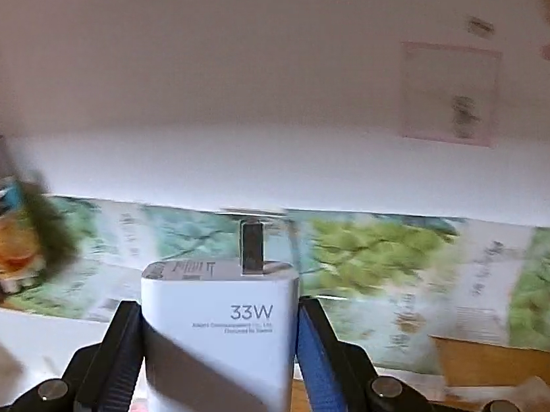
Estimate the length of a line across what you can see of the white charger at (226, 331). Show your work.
Physical size ≈ 4.2 cm
Opposite edges: (144, 332), (296, 331)
Apparent size = √((296 - 144)² + (332 - 331)²) = 152 px
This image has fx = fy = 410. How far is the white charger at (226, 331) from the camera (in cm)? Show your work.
Distance from the camera = focal length · physical size / apparent size = 410 · 4.2 / 152 = 11.3 cm
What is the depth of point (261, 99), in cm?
32.9
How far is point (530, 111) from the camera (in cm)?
23.5
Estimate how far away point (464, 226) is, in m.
0.305
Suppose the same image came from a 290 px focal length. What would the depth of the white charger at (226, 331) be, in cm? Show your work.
Distance from the camera = focal length · physical size / apparent size = 290 · 4.2 / 152 = 8.0 cm
